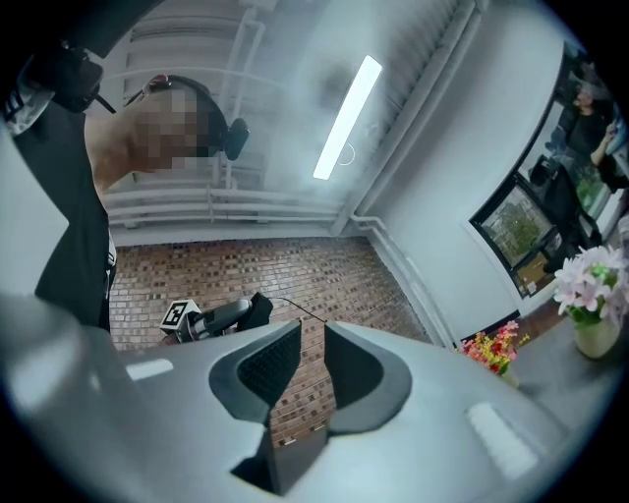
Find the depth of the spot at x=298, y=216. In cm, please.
194.8cm or so.
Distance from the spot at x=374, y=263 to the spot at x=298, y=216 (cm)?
Somewhere around 137.6cm.
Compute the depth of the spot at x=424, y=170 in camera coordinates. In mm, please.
It's roughly 1636mm from the lens.
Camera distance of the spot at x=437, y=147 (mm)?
The spot at x=437, y=147 sits about 1411mm away.
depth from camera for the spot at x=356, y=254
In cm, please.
220.9cm from the camera.
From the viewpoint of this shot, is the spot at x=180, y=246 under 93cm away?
no
